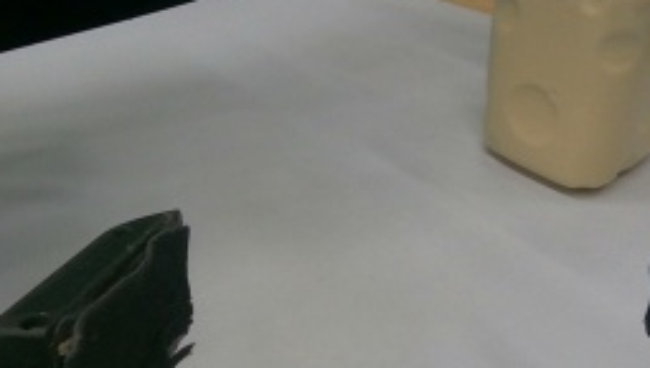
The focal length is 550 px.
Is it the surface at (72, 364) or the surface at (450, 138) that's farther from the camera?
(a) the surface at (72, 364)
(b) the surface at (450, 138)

b

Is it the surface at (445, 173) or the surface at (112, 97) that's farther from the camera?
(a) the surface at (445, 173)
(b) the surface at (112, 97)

b

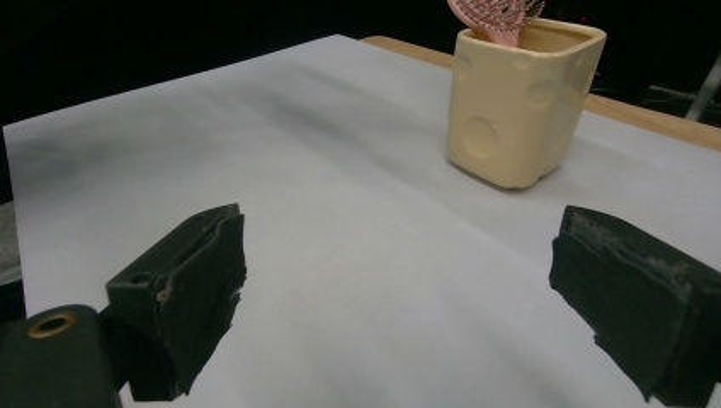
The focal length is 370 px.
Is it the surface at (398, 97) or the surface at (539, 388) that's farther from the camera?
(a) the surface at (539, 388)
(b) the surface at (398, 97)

b

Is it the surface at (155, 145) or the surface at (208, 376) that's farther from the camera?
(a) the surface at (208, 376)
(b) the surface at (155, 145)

b

